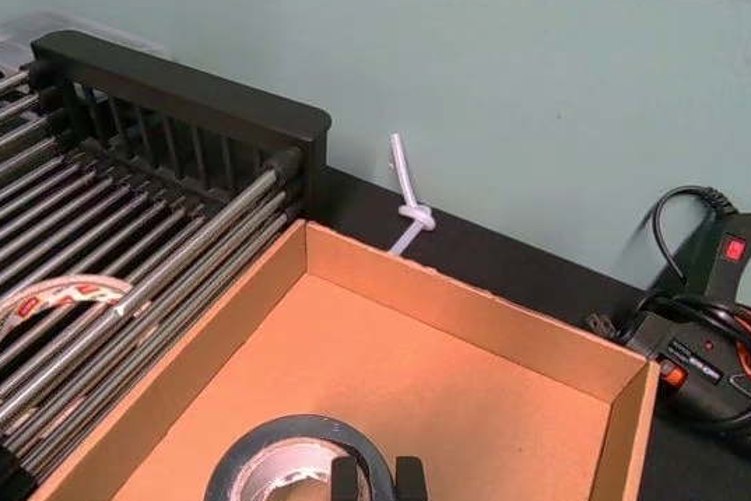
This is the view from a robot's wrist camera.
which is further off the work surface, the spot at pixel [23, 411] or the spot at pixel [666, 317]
spot at pixel [23, 411]
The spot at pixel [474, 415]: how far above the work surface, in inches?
0.0
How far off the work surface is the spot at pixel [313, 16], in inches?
4.0
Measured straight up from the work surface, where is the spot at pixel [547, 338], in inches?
1.1
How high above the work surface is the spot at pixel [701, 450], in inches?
0.0
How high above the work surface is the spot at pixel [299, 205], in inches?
1.9
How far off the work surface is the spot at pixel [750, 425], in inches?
1.0
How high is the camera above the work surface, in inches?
9.4
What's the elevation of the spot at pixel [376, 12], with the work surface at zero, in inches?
4.5
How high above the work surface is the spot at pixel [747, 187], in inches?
3.1
